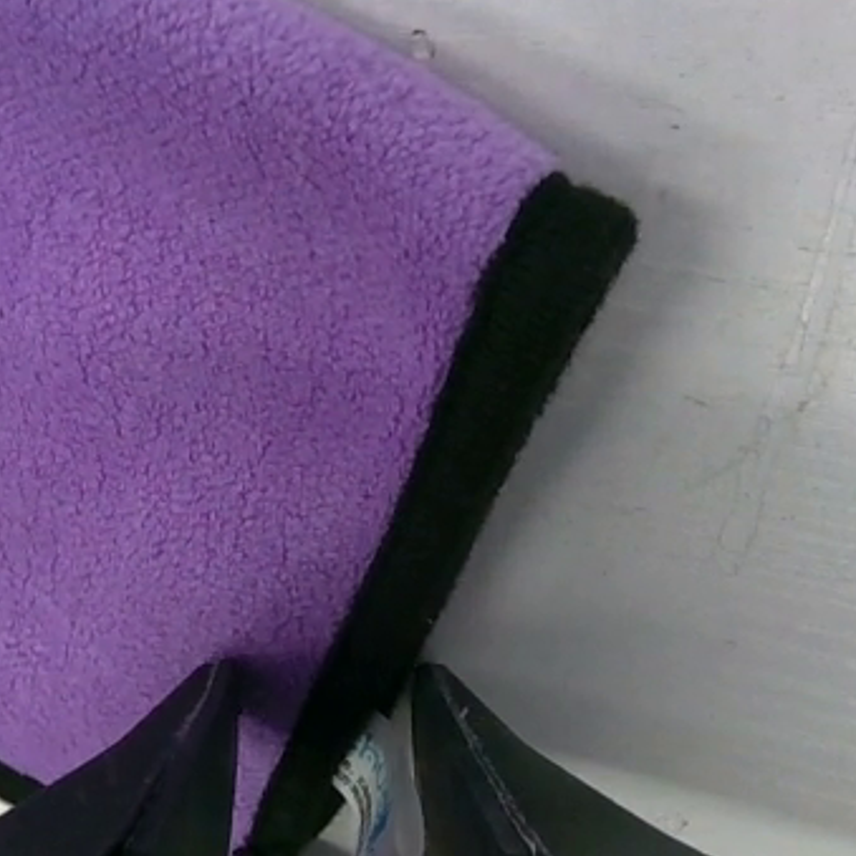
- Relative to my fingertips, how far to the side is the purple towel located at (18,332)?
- 4.3cm left.
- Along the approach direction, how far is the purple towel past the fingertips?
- About 3.2cm.
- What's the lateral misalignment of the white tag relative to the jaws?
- 0.7cm right.
